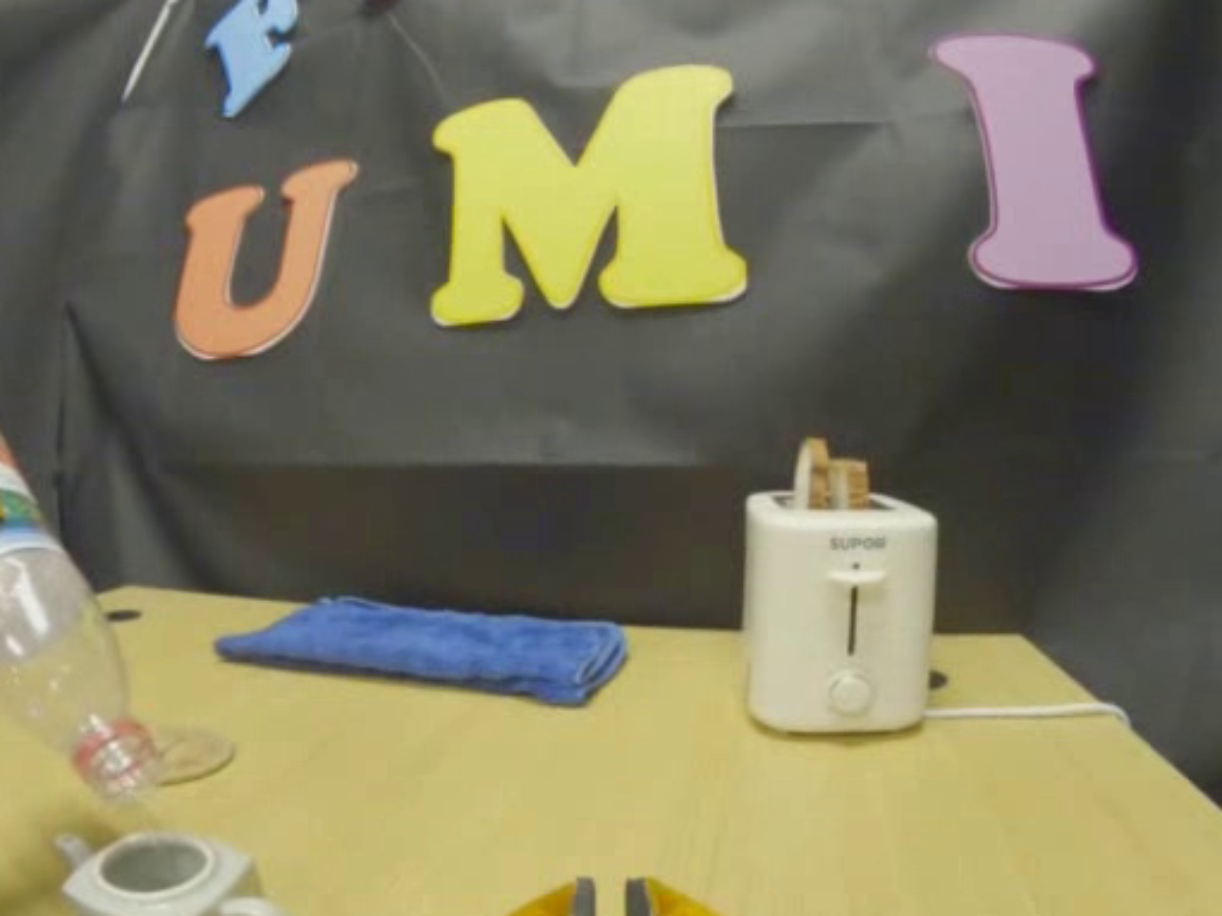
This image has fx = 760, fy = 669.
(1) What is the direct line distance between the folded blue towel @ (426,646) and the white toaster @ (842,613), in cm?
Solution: 34.0
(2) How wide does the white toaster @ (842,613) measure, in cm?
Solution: 12.0
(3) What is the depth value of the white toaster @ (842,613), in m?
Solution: 0.452
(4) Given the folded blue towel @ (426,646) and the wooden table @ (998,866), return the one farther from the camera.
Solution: folded blue towel
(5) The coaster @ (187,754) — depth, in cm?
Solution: 41.3
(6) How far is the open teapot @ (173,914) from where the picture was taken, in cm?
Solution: 18.4
